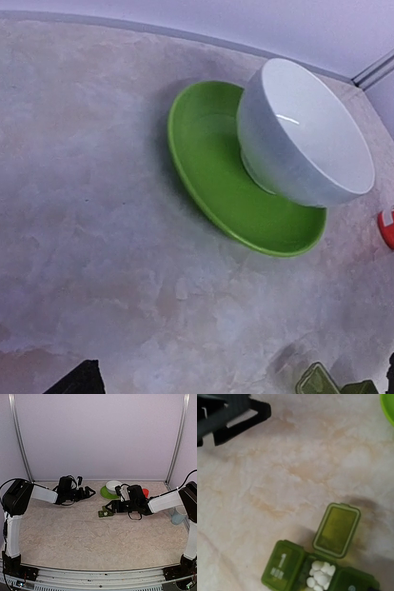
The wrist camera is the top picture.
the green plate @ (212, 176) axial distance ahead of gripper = 15 cm.
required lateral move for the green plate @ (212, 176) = Left.
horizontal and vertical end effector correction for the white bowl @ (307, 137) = Right 6 cm; up 2 cm.
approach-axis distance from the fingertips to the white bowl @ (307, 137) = 21 cm.
